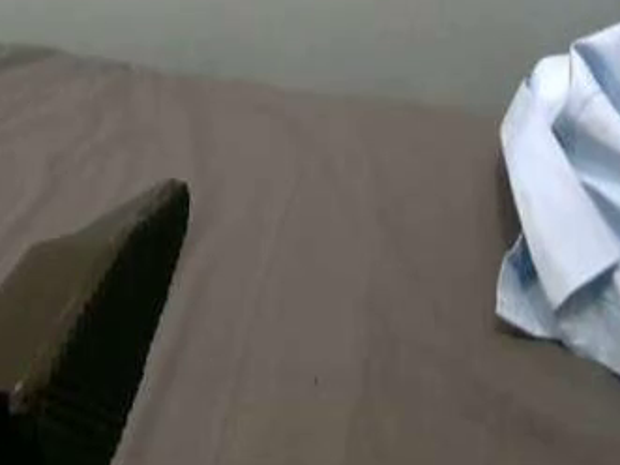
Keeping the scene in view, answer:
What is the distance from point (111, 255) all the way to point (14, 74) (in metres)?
0.636

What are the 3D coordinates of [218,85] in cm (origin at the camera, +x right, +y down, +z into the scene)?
(-9.7, -11.9, 66.3)

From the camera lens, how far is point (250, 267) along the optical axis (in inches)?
16.50

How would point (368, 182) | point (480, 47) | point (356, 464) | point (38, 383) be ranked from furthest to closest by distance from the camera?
point (480, 47) → point (368, 182) → point (356, 464) → point (38, 383)

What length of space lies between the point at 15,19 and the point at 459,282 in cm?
62.8

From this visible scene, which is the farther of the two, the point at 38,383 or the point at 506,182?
the point at 506,182

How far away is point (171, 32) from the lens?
0.749 meters

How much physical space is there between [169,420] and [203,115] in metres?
0.303

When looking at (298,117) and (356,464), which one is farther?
(298,117)

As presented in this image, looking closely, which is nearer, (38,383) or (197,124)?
(38,383)

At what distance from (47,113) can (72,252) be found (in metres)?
0.530

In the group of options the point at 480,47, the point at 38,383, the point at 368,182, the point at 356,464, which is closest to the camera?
the point at 38,383

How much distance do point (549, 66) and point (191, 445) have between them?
0.315 meters

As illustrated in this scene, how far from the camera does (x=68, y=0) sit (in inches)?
29.76

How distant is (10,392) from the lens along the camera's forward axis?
3.13 inches

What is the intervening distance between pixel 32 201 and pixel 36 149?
0.076 meters

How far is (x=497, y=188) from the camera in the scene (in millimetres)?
490

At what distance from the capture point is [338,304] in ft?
1.287

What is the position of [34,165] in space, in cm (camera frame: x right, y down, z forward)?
(-22.0, -4.0, 51.0)

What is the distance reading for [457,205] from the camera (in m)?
0.471

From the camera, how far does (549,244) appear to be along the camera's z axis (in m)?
0.362

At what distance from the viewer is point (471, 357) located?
1.180 ft

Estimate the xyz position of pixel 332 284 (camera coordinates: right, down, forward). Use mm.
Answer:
(16, 26, 406)
